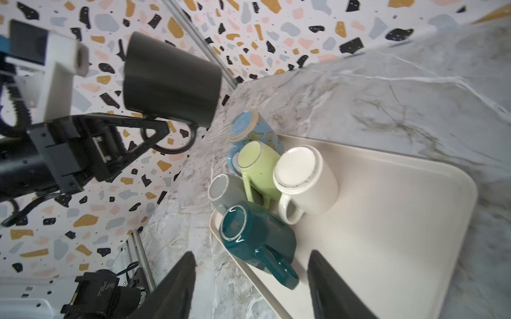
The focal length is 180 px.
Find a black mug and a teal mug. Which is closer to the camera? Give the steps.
Black mug: pixel (171, 87), depth ≈ 19.4 cm
Teal mug: pixel (258, 238), depth ≈ 23.6 cm
Comparison: 19.4 < 23.6
Closer to the camera: black mug
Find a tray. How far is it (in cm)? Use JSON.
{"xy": [387, 236], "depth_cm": 22.9}
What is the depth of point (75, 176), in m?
0.17
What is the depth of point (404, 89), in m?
0.32
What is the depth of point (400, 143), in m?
0.28
